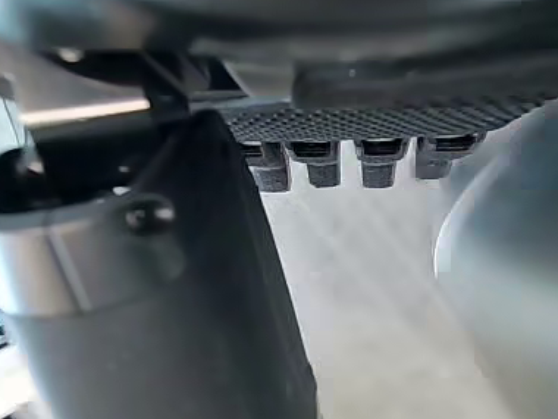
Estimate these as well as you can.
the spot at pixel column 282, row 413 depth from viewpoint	60 mm
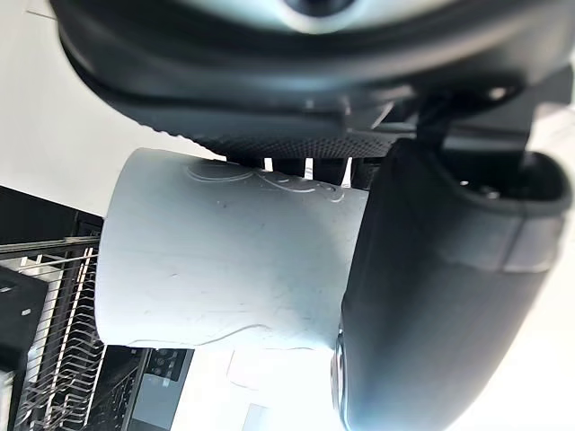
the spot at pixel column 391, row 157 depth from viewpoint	50 mm
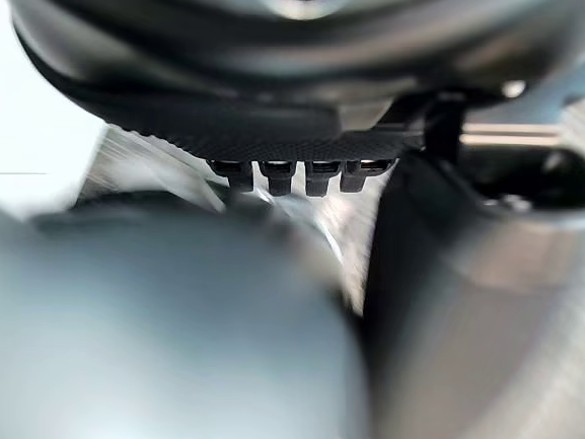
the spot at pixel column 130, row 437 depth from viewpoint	60 mm
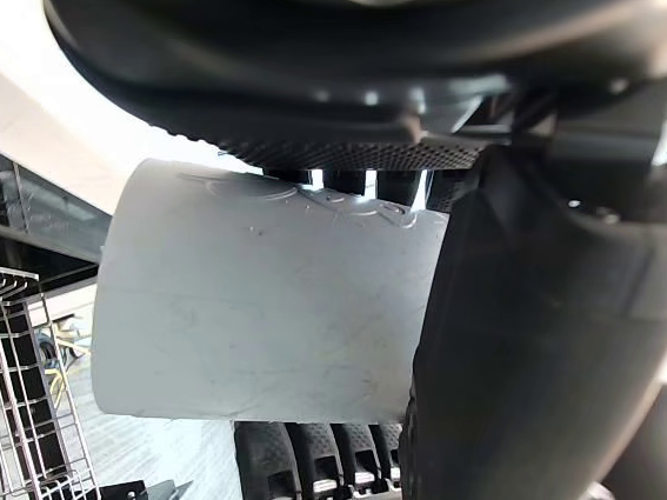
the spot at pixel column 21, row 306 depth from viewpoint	509 mm
